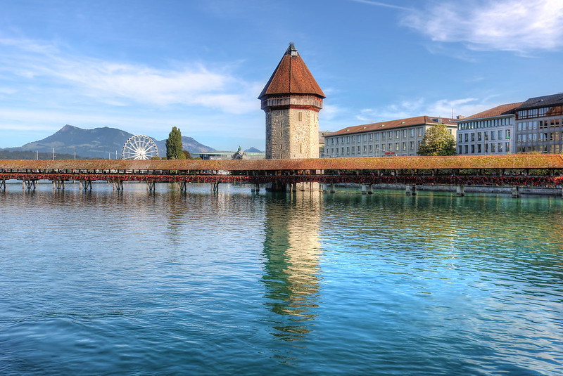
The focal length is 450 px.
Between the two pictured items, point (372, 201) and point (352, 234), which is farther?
point (372, 201)

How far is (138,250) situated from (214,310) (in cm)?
760

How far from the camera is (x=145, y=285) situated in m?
11.5

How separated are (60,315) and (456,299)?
862 cm

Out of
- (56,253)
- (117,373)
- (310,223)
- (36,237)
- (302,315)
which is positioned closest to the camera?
(117,373)

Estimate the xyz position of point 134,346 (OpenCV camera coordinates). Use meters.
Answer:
(-2.50, 2.69, 7.71)

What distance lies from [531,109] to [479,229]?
5532 cm

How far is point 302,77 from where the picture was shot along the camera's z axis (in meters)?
59.1

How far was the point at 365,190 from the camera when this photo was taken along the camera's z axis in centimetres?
5775

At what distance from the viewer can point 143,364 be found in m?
7.06

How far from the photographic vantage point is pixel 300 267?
13.9 metres

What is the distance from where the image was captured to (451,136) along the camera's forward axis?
7288cm

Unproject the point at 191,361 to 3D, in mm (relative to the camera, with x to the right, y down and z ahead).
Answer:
(-1433, 2754, 7195)

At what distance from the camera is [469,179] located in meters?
47.9

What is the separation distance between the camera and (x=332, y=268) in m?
13.5

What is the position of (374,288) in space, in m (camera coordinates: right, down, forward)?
(2.33, 2.52, 11.35)

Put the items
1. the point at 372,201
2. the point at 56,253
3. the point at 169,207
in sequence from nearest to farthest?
the point at 56,253, the point at 169,207, the point at 372,201

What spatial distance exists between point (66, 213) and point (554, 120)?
63.9 metres

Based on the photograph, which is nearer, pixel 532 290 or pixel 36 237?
pixel 532 290

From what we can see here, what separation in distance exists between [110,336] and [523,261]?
41.4 ft

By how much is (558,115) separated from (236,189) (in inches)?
1907

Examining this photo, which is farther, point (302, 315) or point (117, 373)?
point (302, 315)

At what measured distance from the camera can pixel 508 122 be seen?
73.9 m
